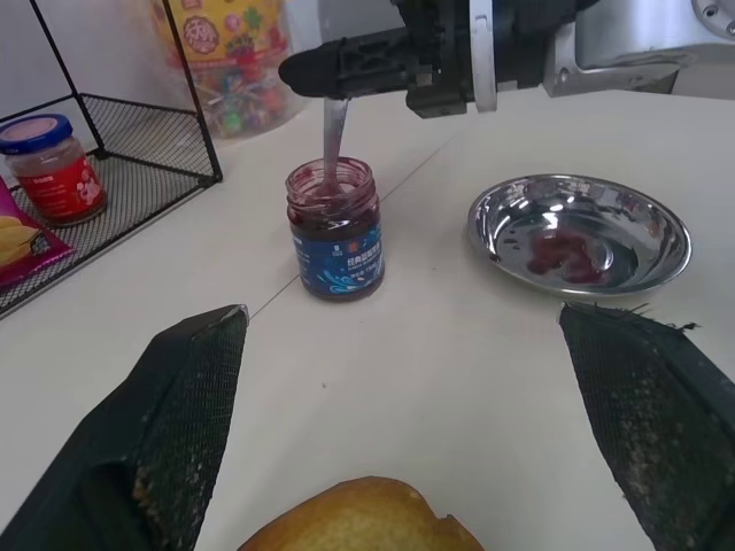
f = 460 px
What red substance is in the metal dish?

Jam

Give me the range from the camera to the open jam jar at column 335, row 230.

approximately 26.1cm

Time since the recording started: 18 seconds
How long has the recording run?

18 seconds

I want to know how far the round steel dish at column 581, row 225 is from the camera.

approximately 32.9cm

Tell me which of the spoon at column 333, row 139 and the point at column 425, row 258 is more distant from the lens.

the point at column 425, row 258

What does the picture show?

A robot arm holds a utensil in an open jar of dark red jam on a white table, near a shiny metal dish, a black basket and a piece of bread.

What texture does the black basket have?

It has a fine wire mesh texture.

